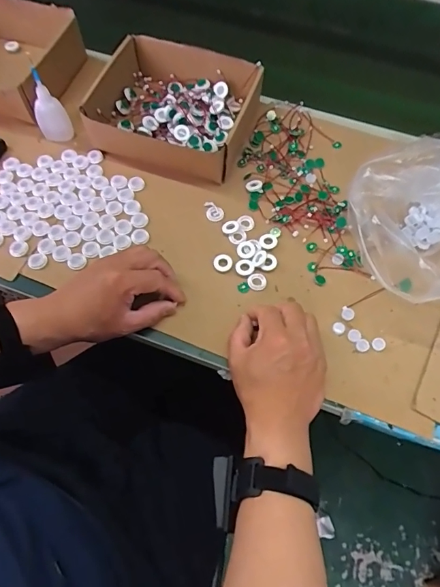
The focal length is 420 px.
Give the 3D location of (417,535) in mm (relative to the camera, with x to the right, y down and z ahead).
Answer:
(482, 589, 1027)

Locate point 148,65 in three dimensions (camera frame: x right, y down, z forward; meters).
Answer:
(-0.106, -0.341, 0.630)

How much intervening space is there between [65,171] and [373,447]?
996 mm

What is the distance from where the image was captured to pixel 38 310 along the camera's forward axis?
461 mm

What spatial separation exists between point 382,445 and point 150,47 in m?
1.040

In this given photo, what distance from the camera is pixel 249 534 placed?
0.362 m

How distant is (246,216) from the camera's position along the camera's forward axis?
0.559 metres

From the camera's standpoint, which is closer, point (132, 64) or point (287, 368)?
point (287, 368)

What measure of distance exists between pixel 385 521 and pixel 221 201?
927 mm

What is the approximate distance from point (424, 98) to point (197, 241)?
0.494 m

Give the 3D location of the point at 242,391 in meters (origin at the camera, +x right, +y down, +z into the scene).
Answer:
(0.023, 0.101, 0.434)

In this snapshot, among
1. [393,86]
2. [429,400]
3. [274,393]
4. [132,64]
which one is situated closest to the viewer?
[274,393]

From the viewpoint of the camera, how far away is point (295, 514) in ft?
1.189

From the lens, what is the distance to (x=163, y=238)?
1.833ft

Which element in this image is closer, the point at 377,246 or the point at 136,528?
the point at 136,528

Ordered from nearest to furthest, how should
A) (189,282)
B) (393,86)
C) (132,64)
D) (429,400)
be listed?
(429,400) < (189,282) < (132,64) < (393,86)

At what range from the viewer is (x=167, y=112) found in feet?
1.992

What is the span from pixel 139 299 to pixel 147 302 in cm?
1.0

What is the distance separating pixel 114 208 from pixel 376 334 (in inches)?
14.56

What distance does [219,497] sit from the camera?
422mm

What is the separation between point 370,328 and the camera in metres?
0.496

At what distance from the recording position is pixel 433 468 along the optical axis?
108.6 centimetres

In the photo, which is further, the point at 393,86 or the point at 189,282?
the point at 393,86
